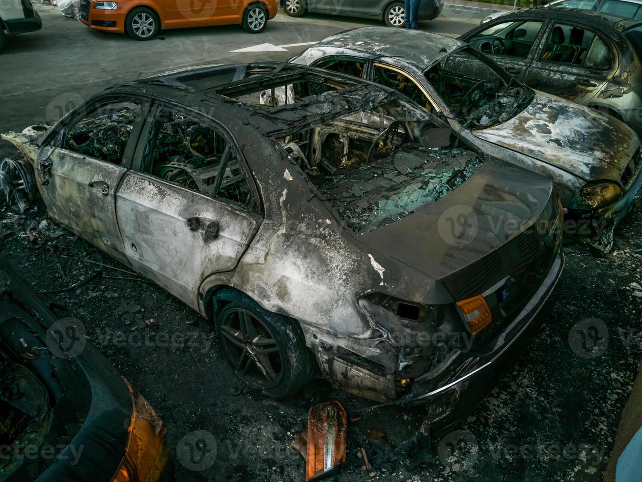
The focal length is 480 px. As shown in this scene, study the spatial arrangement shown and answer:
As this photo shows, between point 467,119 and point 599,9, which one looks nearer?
point 467,119

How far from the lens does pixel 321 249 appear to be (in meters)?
2.42

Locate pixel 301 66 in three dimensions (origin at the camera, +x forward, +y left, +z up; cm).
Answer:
(378, 15, 136)

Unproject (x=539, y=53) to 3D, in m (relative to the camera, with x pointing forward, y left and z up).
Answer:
(5.86, -2.64, 2.27)

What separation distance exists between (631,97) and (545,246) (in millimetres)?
4029

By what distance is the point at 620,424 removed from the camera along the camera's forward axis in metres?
2.86

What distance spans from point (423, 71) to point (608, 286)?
2515 millimetres

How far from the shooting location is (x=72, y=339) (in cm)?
211

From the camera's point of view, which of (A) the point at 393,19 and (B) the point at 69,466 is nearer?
(B) the point at 69,466

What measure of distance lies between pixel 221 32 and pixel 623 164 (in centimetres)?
995

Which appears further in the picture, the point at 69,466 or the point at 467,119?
the point at 467,119

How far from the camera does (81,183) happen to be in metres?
3.55

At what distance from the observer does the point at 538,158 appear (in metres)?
4.22

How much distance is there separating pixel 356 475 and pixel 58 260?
313 cm

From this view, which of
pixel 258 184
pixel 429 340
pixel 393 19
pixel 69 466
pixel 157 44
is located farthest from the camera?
pixel 393 19

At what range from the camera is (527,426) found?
9.34 ft

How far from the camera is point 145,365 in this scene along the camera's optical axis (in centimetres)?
323

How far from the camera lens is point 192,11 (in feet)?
35.3

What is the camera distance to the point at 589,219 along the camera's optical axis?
13.9ft

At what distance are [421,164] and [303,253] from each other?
1155 mm

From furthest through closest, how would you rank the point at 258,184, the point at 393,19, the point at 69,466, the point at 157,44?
the point at 393,19
the point at 157,44
the point at 258,184
the point at 69,466

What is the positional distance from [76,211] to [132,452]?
248 centimetres

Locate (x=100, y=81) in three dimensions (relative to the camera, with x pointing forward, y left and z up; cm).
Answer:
(802, 364, 263)
